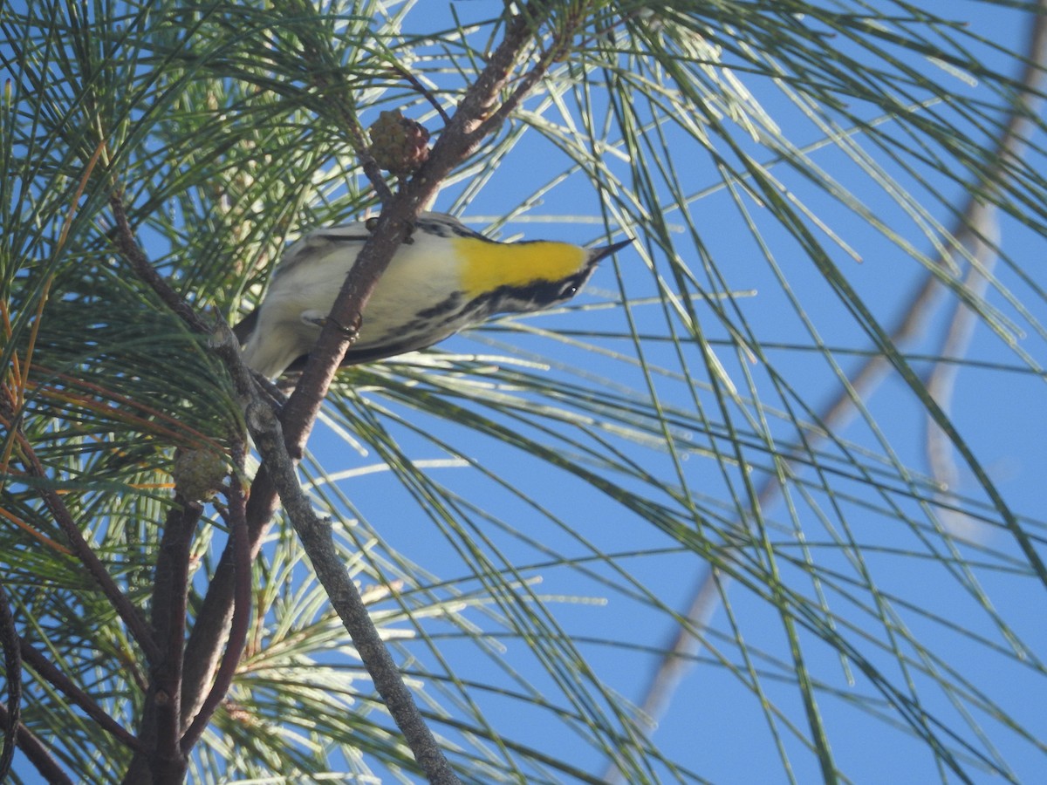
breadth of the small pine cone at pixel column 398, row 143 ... 14mm
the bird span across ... 41mm
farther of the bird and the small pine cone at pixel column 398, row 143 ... The bird
